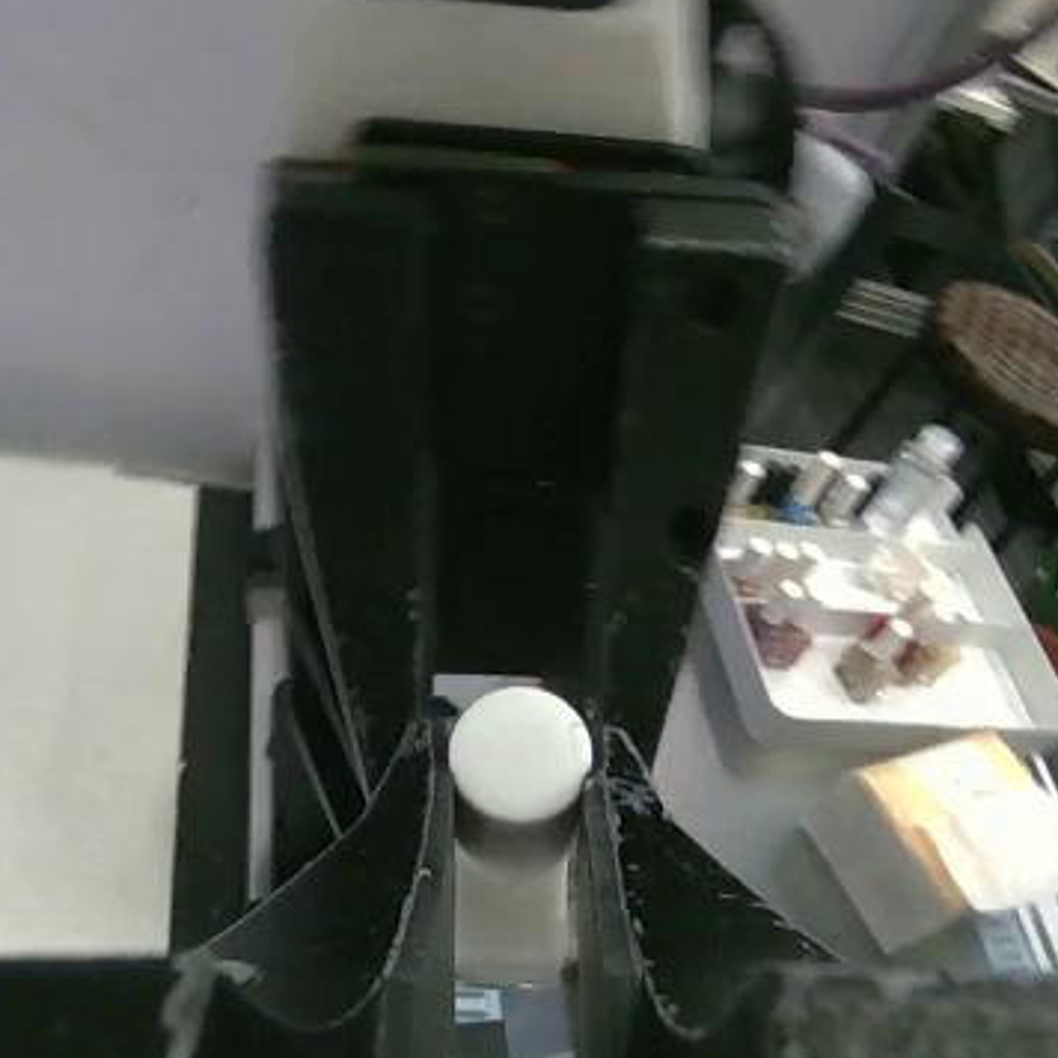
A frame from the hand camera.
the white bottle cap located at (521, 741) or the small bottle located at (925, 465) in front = The white bottle cap
